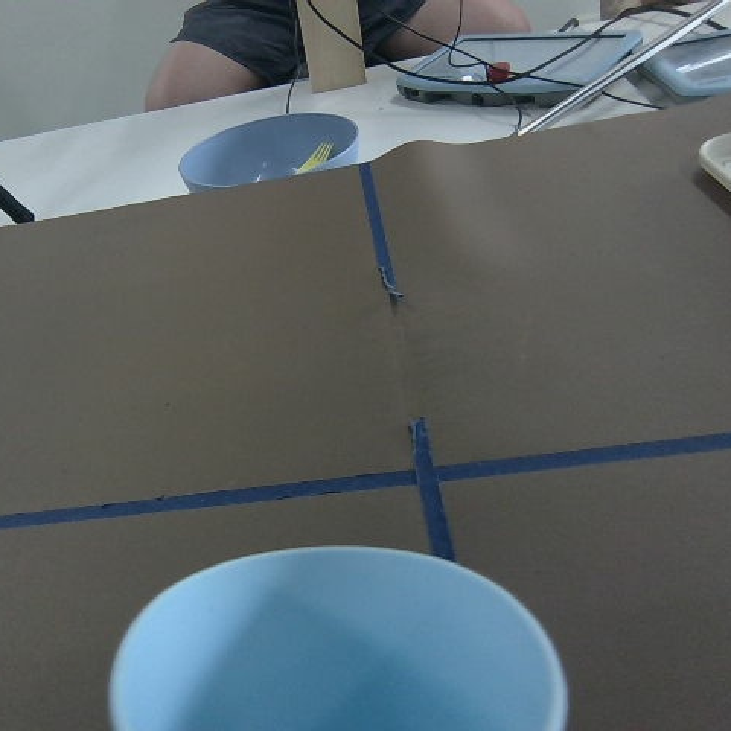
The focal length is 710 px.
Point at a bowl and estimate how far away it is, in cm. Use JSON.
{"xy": [268, 148], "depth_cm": 82.3}
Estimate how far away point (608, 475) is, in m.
0.326
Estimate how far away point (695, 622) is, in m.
0.264
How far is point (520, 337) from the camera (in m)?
0.418
